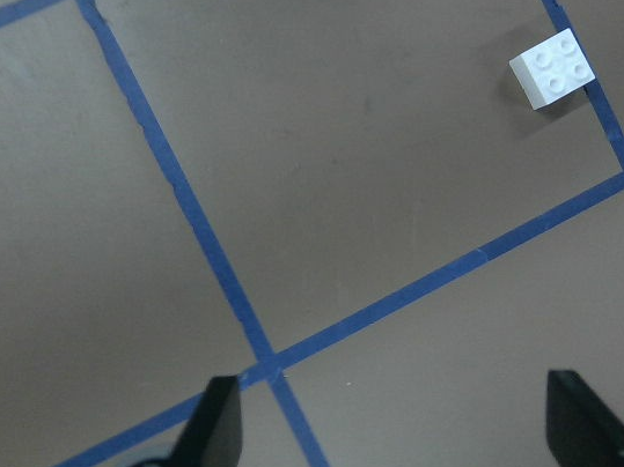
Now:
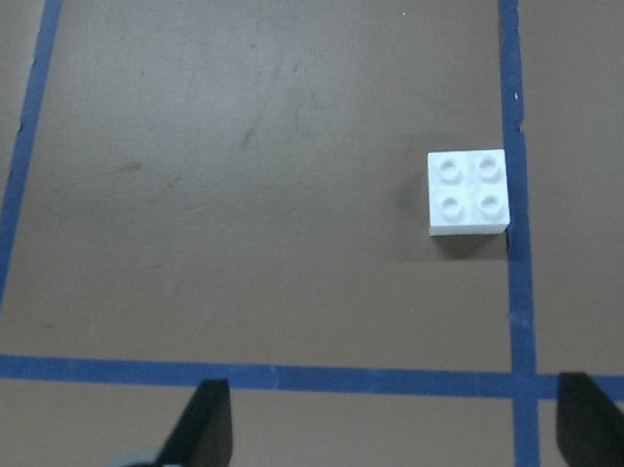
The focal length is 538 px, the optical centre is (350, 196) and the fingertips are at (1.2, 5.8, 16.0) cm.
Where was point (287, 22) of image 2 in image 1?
out of view
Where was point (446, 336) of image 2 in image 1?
[575, 170]
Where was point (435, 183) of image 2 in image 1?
[536, 73]
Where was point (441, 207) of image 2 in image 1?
[550, 88]
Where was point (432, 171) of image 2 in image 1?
[531, 66]
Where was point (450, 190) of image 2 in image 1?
[549, 73]
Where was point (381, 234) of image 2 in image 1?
[501, 125]
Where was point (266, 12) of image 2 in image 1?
out of view
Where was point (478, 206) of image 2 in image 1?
[573, 75]
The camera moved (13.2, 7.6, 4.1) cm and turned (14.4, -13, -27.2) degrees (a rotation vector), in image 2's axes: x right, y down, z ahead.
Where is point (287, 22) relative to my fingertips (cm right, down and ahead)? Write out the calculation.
In image 1: out of view, so can't triangulate
Estimated depth ~ 27.3 cm
Right of the camera = (x - centre x) * depth / focal length = (287 - 350) * 27.3 / 538 = -3.2 cm
Down from the camera = (y - centre y) * depth / focal length = (22 - 196) * 27.3 / 538 = -8.8 cm
From the fingertips = (right, down, depth) - fingertips = (-3.2, -8.8, 27.3) - (1.2, 5.8, 16.0) = (-4.4, -14.6, 11.3) cm
Would closing now pinch that exact spot? no
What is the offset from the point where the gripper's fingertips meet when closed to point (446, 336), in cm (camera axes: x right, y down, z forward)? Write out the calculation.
In image 1: (575, 170)
Lens distortion: small
Corrected for the turn = (575, 170) rotated by (-14.4, 13, 27.2) degrees = (697, 468)
Shift in x = 697 - 446 = 251 px
Pixels from centre = 697 - 350 = 347 px
Depth = (focal length * move right - pixels from centre * move ahead) / shift = (538 * 13.2 - 347 * 4.1) / 251 = (7101.6 - 1422.7) / 251 = 5678.9 / 251 = 22.6 cm
Right of the camera = (x - centre x) * depth / focal length = (446 - 350) * 22.6 / 538 = 4.0 cm
Down from the camera = (y - centre y) * depth / focal length = (336 - 196) * 22.6 / 538 = 5.9 cm
From the fingertips = (right, down, depth) - fingertips = (4.0, 5.9, 22.6) - (1.2, 5.8, 16.0) = (2.8, 0.1, 6.6) cm
Would closing now pinch that exact spot? no
